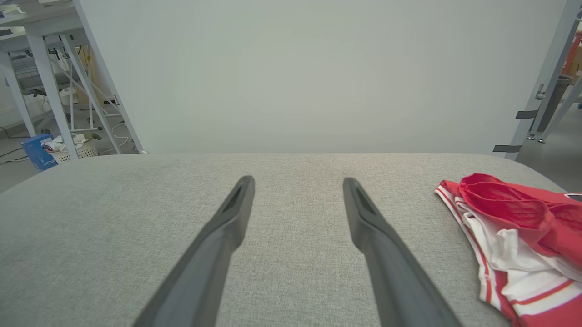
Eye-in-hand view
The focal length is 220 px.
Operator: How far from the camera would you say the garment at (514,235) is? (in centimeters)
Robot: roughly 19.1 centimetres
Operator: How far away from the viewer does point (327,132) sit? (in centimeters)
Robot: roughly 65.0 centimetres
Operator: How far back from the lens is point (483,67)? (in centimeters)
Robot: roughly 49.1 centimetres
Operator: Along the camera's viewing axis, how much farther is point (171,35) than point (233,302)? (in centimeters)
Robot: roughly 39.7 centimetres
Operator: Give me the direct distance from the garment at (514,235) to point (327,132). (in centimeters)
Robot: roughly 49.3 centimetres
